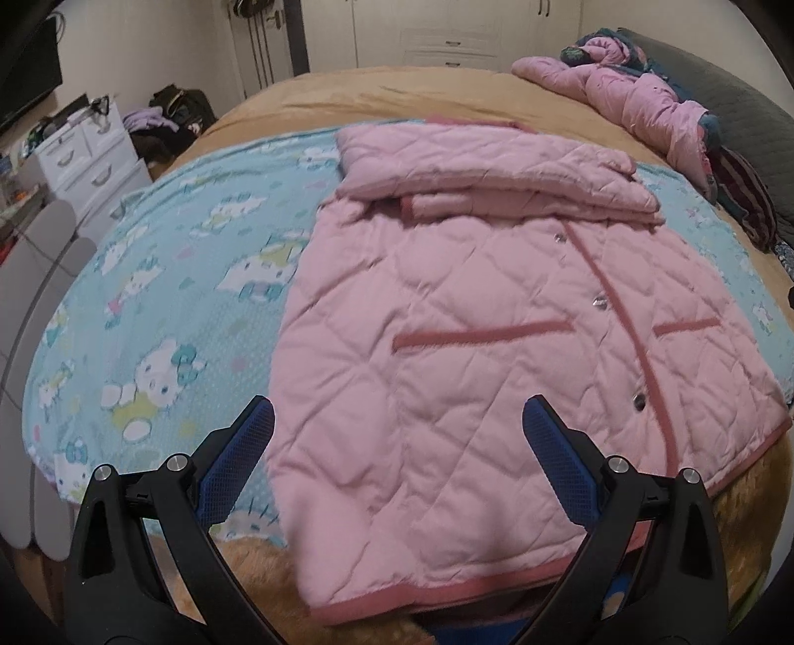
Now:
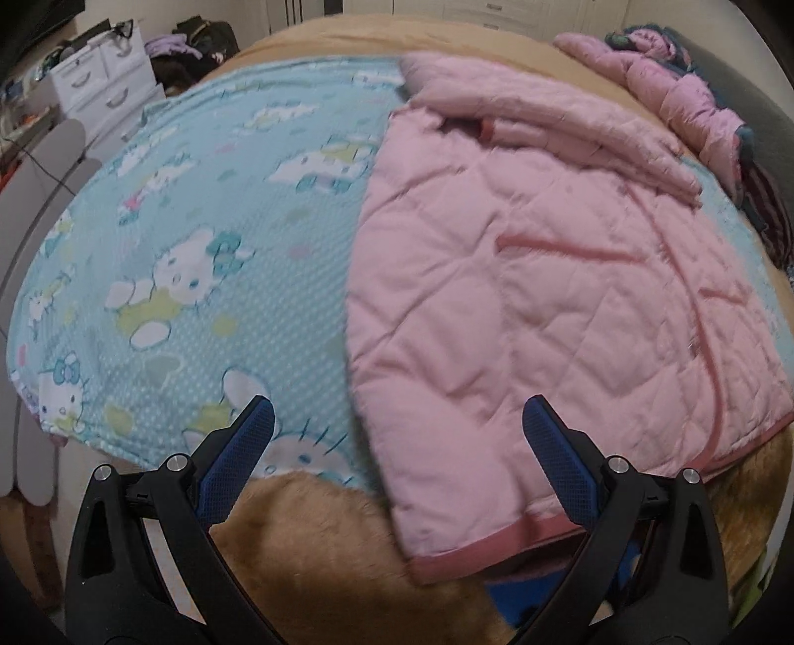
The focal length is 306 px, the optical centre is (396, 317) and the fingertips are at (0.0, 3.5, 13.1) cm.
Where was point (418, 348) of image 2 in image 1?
[315, 451]
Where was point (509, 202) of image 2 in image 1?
[417, 292]
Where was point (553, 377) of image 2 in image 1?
[443, 468]
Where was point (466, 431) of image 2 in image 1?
[360, 516]
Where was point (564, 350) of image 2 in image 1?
[456, 441]
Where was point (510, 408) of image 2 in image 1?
[406, 493]
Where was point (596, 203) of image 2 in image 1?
[519, 266]
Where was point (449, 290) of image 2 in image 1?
[343, 397]
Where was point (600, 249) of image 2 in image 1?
[510, 326]
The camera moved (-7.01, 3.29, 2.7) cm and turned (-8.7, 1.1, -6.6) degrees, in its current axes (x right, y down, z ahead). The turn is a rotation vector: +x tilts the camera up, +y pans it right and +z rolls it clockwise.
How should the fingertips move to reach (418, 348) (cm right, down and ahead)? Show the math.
Same point in image 1: (315, 451)
Lens distortion: too large to triangulate
Depth ≈ 14.8 cm
Right of the camera = (x - centre x) · depth / focal length = (418 - 396) · 14.8 / 306 = 1.1 cm
Down from the camera = (y - centre y) · depth / focal length = (348 - 317) · 14.8 / 306 = 1.5 cm
Offset = (right, down, depth) - fingertips = (1.1, 1.5, 14.8) - (0.0, 3.5, 13.1) = (1.1, -2.0, 1.7) cm
Between the fingers? no
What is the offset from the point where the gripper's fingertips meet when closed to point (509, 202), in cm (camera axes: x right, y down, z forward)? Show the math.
Same point in image 1: (417, 292)
Lens distortion: too large to triangulate
Depth ≈ 20.0 cm
Right of the camera ≈ 8.2 cm
Down from the camera ≈ -8.3 cm
Offset = (right, down, depth) - fingertips = (8.2, -8.3, 20.0) - (0.0, 3.5, 13.1) = (8.2, -11.8, 6.9) cm
Between the fingers? no
